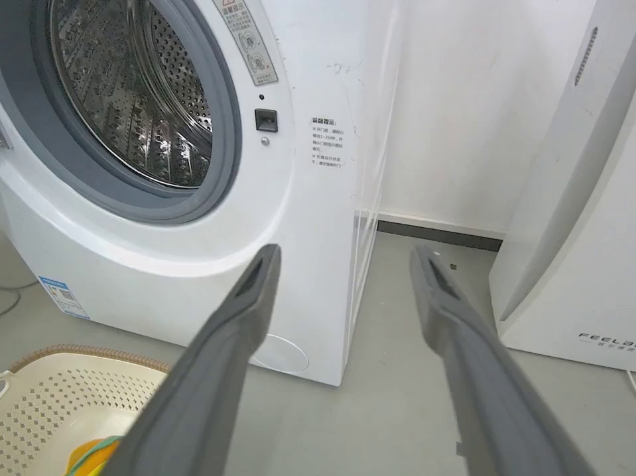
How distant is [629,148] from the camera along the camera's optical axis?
363 millimetres

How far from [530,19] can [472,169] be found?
0.323 meters

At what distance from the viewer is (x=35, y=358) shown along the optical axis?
1.631ft

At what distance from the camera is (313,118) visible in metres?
0.299

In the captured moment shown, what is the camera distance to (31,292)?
816 millimetres

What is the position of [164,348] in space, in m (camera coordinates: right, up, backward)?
(-0.307, -0.222, -0.673)

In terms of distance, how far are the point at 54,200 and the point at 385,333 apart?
2.105 feet

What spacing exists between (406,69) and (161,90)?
52.1 cm

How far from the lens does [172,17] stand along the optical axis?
0.957 ft

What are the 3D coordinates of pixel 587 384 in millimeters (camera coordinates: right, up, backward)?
(520, -284, -587)

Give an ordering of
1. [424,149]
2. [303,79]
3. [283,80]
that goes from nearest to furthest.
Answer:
[303,79], [283,80], [424,149]

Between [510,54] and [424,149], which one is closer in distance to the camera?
[510,54]

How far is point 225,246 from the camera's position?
0.464 metres

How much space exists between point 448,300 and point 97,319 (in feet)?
2.586

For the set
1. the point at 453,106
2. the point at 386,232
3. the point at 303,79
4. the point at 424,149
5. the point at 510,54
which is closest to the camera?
the point at 303,79

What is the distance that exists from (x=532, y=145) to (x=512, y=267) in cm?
30.1

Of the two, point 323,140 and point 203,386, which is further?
point 323,140

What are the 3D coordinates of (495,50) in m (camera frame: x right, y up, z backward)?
(0.362, 0.385, -0.637)

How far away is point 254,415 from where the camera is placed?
57.3cm

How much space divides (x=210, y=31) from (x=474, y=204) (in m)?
0.753

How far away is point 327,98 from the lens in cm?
28.4

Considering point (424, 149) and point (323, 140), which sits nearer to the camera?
point (323, 140)

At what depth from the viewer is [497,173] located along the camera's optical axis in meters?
0.776
